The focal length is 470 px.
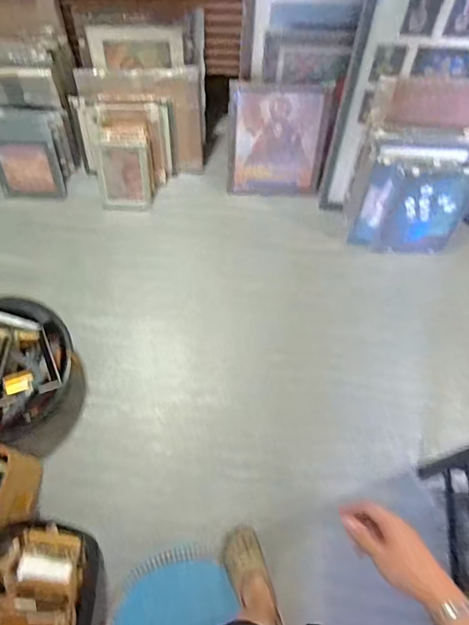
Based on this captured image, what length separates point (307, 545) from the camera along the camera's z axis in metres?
1.349

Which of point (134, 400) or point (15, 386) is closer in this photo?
point (15, 386)

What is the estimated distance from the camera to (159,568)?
50.88 inches

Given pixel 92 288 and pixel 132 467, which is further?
pixel 92 288

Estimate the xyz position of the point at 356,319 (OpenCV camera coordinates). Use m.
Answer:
(0.406, 0.026, 1.611)

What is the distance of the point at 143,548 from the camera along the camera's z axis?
4.282ft

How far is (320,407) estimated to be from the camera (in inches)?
60.13

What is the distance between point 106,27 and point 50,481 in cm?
150.2

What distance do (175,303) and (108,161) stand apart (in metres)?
0.581

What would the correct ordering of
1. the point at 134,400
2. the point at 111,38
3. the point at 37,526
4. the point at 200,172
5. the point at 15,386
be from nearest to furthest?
the point at 37,526 → the point at 15,386 → the point at 134,400 → the point at 111,38 → the point at 200,172

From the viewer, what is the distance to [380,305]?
1625 millimetres

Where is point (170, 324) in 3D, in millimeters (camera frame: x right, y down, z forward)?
(-219, 44, 1589)

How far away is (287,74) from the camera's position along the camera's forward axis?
5.237ft

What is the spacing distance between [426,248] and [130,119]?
3.792 ft

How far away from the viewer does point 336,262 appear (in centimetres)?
183.5

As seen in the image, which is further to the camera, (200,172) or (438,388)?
(200,172)

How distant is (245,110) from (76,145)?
2.182ft

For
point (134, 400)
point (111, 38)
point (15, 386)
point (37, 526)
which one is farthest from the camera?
point (111, 38)

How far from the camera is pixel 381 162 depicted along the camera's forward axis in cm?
154.5

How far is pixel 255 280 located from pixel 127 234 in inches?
19.42

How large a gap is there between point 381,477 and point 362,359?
14.53 inches

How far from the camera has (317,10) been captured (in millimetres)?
1440

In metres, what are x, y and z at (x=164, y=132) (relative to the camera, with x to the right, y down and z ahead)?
(-0.265, -0.663, 1.755)
